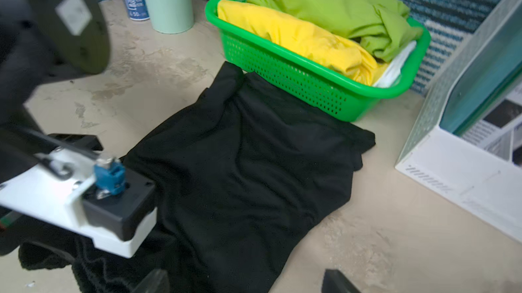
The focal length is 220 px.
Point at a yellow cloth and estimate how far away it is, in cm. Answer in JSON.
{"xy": [336, 52], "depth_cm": 32.9}
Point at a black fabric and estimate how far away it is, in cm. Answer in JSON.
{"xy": [250, 161], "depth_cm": 34.3}
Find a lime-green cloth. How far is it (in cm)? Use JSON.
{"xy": [349, 10], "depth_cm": 36.8}
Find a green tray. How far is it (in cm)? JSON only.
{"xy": [340, 96], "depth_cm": 35.8}
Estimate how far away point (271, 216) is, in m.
0.30
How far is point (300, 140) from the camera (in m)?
0.36
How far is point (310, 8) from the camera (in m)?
0.39
